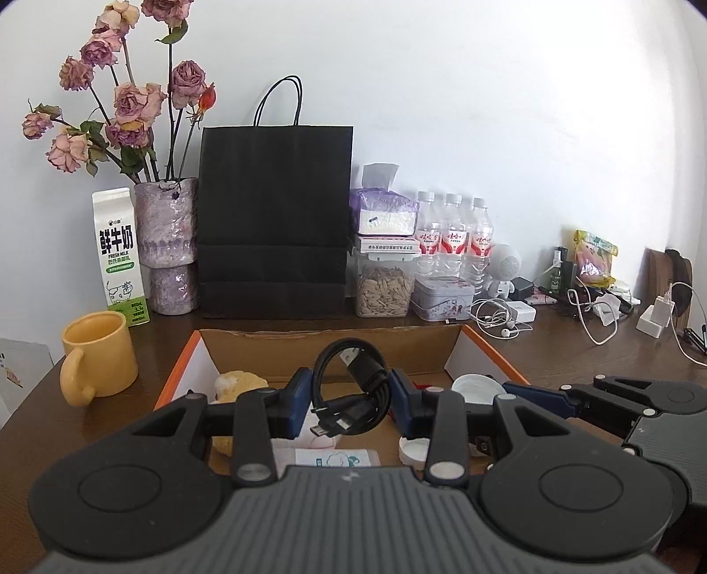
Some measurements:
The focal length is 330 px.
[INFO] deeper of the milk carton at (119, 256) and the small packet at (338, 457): the milk carton
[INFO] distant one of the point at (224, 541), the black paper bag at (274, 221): the black paper bag at (274, 221)
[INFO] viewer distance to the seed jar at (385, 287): 57.1 centimeters
